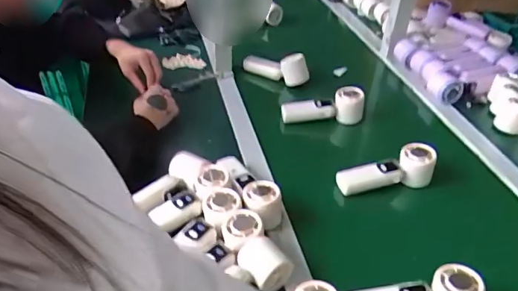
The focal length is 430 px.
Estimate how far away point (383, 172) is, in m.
0.709
